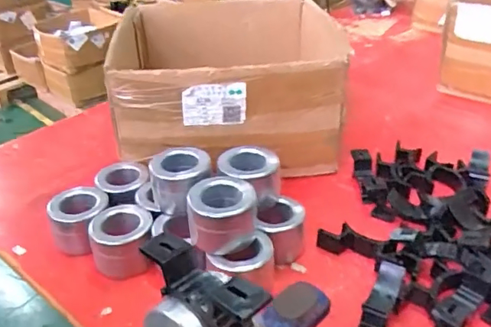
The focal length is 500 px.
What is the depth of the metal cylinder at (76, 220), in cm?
60.4
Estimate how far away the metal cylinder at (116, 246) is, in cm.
57.2
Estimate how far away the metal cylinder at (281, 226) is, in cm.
58.5
